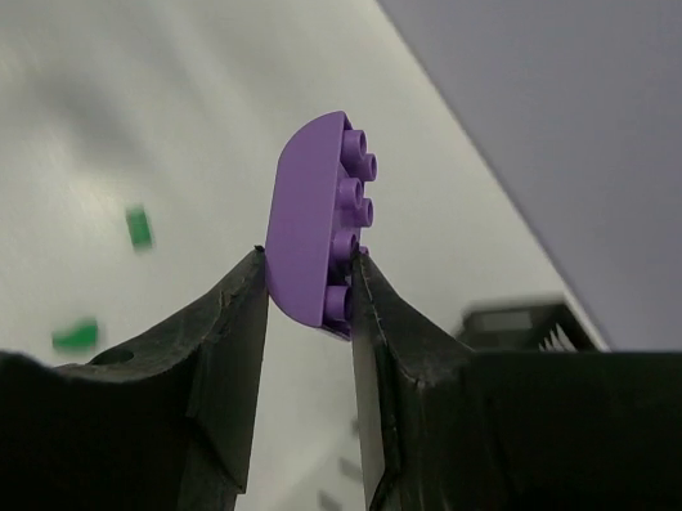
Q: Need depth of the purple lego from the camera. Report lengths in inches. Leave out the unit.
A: 5.4
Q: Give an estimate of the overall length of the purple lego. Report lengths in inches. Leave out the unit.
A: 2.4
